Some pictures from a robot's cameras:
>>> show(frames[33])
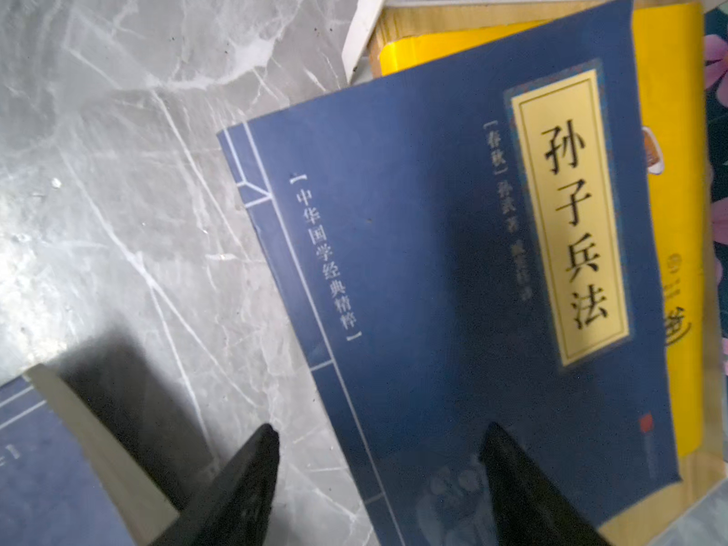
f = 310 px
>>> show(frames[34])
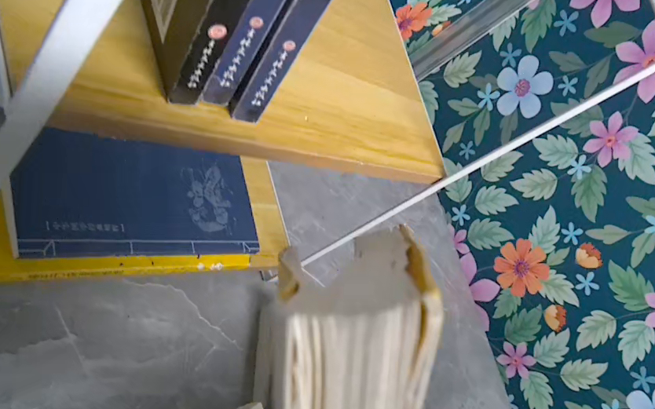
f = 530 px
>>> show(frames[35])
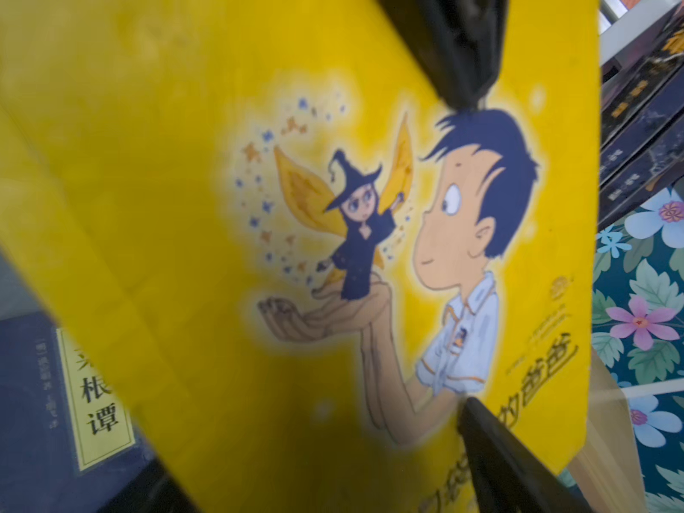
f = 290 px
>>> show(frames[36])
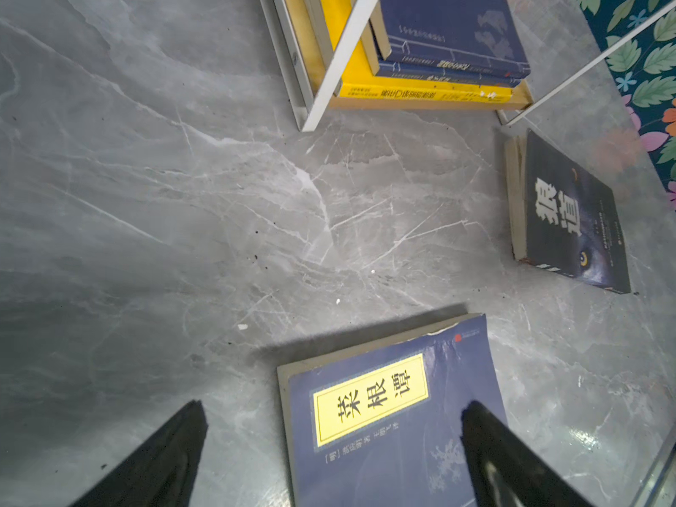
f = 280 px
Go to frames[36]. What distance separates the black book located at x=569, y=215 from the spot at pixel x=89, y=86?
About 47.9 centimetres apart.
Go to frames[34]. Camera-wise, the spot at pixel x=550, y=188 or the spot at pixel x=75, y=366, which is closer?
The spot at pixel x=75, y=366 is closest.
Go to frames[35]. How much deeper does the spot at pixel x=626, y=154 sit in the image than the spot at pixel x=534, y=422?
It's 3.6 centimetres farther away.
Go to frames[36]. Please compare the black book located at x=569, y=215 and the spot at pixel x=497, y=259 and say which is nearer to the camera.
Should be the spot at pixel x=497, y=259.
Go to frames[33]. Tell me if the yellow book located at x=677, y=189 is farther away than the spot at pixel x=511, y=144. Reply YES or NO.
YES.
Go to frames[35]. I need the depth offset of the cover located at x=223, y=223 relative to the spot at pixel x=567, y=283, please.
Approximately -6.3 centimetres.
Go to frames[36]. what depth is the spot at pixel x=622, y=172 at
Maybe 49.7 centimetres.
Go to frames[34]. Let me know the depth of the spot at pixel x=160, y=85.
The depth is 21.5 centimetres.
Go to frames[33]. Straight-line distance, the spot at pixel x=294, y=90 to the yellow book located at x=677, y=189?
About 17.5 centimetres.
